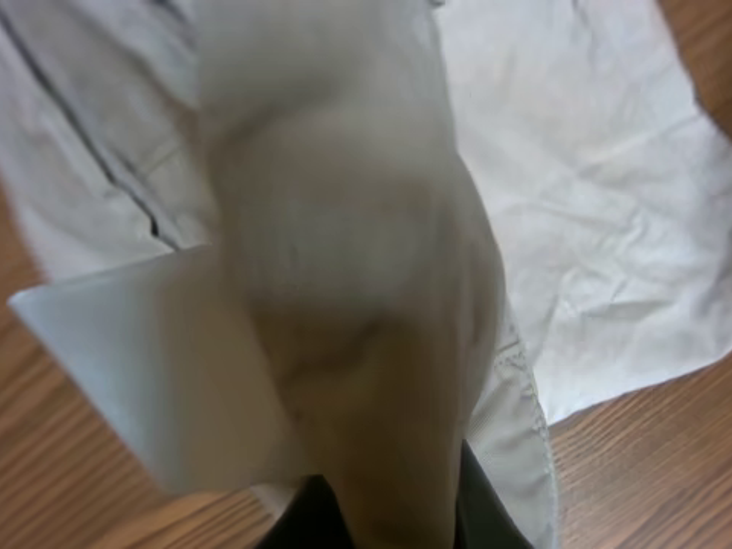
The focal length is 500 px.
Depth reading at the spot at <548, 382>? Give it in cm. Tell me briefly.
Maybe 26.4 centimetres.
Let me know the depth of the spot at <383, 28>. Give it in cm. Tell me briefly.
I'd estimate 25.2 centimetres.
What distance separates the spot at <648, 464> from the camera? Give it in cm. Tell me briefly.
The camera is 27.6 centimetres from the spot at <648, 464>.
